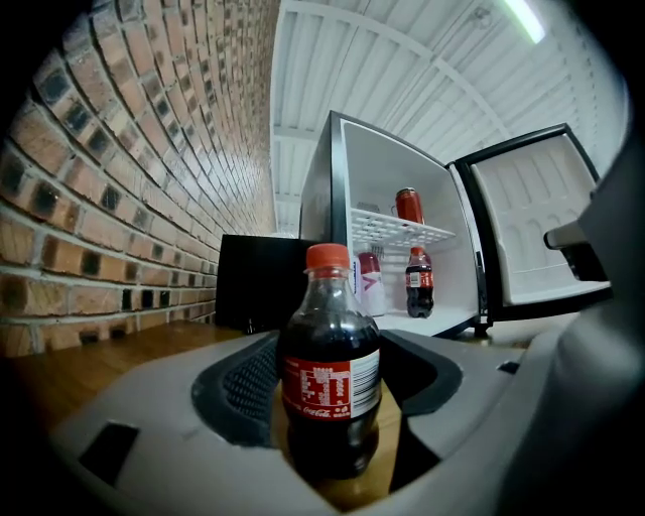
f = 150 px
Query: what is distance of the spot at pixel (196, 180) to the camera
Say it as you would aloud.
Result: Forty centimetres
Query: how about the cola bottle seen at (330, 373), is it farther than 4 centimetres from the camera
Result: Yes
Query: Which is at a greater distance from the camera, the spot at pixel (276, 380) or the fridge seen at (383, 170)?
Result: The fridge seen at (383, 170)
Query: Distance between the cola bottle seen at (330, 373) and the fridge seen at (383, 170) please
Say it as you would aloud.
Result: Forty-seven centimetres
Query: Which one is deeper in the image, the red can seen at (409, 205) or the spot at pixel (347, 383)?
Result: The red can seen at (409, 205)
